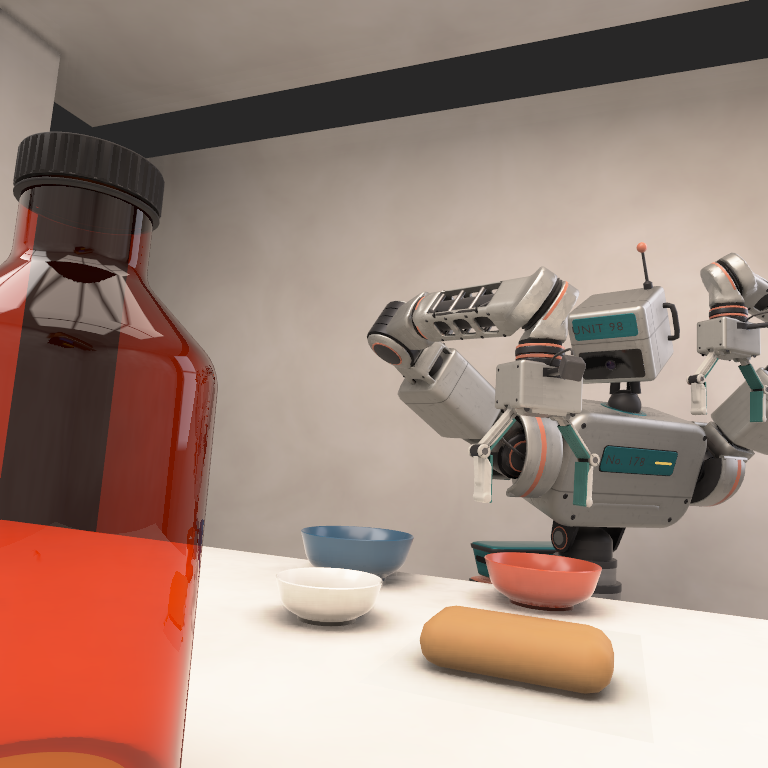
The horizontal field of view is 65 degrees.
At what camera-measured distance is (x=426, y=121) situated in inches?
90.90

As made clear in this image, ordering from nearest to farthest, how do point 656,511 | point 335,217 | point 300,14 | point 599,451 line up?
point 599,451 < point 656,511 < point 300,14 < point 335,217

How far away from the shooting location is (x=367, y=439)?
2209 millimetres

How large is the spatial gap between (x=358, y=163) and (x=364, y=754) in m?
2.323

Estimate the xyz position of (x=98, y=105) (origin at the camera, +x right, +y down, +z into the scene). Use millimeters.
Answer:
(-1132, -1104, 2400)

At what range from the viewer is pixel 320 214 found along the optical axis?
2422 millimetres

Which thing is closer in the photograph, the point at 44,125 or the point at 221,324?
the point at 44,125

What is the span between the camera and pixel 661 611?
74.8cm

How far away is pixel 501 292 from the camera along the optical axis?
2.717 ft

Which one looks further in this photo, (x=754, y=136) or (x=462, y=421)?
(x=754, y=136)

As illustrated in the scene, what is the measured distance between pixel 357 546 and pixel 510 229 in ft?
5.301

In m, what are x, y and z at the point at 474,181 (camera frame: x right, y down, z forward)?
(0.329, -0.737, 2.203)

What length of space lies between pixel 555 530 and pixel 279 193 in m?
1.783

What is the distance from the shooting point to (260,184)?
2551 millimetres

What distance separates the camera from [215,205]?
8.606 ft

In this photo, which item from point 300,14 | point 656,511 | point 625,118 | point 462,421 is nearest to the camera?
point 462,421

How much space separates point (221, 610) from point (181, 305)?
7.172 feet

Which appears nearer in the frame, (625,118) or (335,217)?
(625,118)

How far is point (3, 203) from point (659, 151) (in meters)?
2.111

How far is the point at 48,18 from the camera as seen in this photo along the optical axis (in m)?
1.925

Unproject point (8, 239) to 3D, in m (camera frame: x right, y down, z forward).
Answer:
(-1.193, -0.459, 1.923)

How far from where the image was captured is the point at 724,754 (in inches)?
14.29

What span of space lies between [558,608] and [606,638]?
244 millimetres
